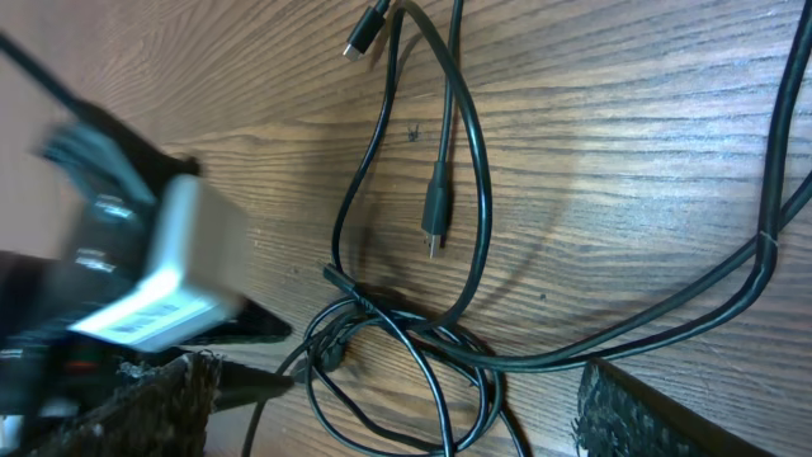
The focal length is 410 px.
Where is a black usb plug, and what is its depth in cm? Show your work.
Pixel: (435, 210)
Edge pixels: (432, 257), (438, 162)
Size in the image = sqrt((438 - 432)^2 + (257 - 162)^2) = 95 px
Real size ≈ 5.1 cm
Distance from the camera = focal length * real size / size in the image = 410 * 5.1 / 95 = 22.0 cm
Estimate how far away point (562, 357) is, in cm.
17.9
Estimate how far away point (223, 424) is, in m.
0.40
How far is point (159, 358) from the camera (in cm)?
15.8
